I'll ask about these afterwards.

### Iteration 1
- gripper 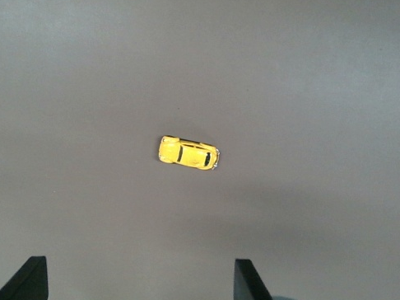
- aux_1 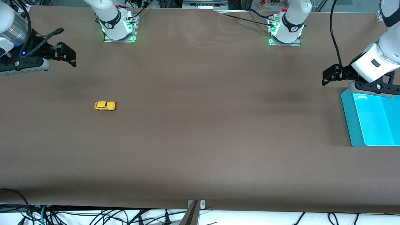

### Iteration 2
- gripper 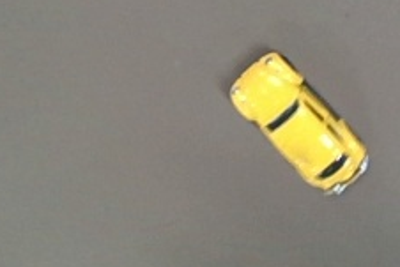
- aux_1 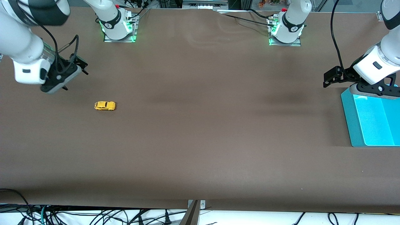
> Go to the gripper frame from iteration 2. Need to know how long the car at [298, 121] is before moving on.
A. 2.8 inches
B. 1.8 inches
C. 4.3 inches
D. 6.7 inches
C
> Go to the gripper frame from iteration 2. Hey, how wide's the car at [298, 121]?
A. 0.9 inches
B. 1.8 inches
B
